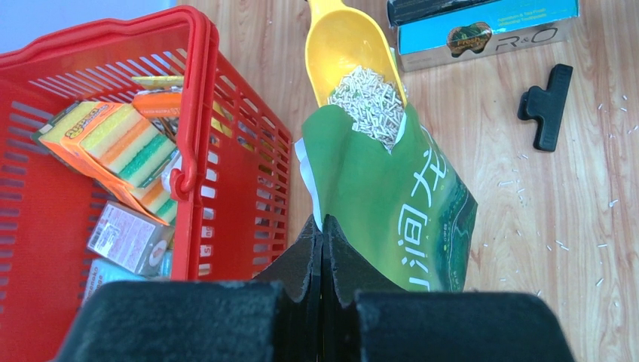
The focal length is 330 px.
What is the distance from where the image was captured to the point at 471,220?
0.30m

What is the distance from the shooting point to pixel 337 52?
23.4 centimetres

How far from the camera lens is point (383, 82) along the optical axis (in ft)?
0.71

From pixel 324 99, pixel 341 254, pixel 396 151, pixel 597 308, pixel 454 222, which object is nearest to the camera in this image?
pixel 341 254

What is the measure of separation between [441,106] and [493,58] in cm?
8.5

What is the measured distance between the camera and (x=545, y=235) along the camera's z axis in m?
0.36

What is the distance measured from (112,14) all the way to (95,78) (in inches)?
9.63

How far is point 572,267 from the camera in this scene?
0.35m

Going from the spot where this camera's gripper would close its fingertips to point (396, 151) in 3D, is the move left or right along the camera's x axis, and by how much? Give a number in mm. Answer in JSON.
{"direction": "right", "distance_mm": 45}

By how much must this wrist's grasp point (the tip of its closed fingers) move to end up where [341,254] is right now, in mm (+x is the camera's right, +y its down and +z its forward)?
(6, 4, -51)

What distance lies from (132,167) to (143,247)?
0.11 meters

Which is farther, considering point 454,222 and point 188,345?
point 454,222

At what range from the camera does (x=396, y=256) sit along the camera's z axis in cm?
20.2

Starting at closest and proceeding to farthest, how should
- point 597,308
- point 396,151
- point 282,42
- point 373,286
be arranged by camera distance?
point 373,286 < point 396,151 < point 597,308 < point 282,42

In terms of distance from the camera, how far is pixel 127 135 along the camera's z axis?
0.37 m

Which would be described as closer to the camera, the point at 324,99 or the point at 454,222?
the point at 324,99

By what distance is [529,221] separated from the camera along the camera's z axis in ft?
1.20

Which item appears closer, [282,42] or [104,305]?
[104,305]

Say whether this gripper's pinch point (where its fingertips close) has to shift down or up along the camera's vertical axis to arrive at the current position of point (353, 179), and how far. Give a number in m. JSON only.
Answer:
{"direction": "up", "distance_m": 0.020}

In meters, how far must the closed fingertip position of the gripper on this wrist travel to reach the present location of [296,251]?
0.05

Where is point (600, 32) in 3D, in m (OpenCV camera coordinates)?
(0.315, -0.174, 0.370)

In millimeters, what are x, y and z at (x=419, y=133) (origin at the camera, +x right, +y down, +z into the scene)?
(62, -34, 216)

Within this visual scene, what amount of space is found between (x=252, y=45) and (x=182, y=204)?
0.39m

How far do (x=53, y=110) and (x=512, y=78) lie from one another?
579 millimetres

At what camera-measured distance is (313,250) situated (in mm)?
102

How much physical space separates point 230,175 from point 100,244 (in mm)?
257

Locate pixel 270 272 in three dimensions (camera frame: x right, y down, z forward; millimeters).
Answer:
(-14, 23, 83)
